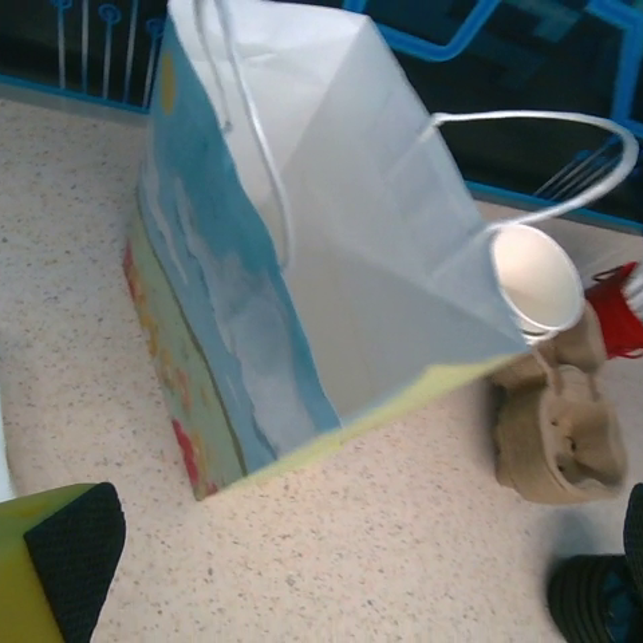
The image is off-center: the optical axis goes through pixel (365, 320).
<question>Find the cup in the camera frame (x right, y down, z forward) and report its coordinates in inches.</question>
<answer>[5.5, -1.5, 16.8]</answer>
